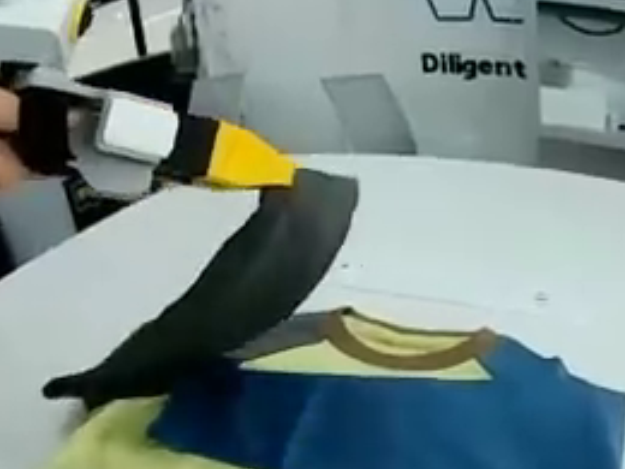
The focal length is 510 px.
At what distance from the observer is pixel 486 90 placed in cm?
243.9

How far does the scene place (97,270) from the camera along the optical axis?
0.622 metres

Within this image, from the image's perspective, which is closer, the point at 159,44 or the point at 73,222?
the point at 73,222

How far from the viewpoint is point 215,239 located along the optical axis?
2.202 ft

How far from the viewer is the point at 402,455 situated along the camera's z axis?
267 millimetres

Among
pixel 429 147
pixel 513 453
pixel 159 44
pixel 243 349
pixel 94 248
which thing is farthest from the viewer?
pixel 159 44

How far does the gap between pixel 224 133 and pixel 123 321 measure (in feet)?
1.049

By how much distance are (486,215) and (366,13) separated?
2.148m

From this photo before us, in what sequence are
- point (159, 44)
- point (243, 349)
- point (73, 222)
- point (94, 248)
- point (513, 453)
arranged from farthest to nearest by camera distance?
point (159, 44), point (73, 222), point (94, 248), point (243, 349), point (513, 453)

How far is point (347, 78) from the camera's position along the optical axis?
1989 millimetres

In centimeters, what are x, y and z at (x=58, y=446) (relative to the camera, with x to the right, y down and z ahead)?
(-18.0, 14.0, 30.1)

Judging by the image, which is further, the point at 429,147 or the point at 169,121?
the point at 429,147

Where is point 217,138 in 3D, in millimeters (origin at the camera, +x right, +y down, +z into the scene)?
(-40, -43, 218)

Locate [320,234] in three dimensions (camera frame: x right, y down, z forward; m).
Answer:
(0.004, 0.000, 0.262)

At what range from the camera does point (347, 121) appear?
74.69 inches

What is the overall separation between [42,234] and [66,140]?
2.282m

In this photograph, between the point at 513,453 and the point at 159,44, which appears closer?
the point at 513,453

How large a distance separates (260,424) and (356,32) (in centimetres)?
254.1

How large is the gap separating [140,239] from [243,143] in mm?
540

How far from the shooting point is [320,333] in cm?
40.4

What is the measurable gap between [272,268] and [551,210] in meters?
0.571

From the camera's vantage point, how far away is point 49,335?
469mm

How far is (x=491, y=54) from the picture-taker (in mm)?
2371
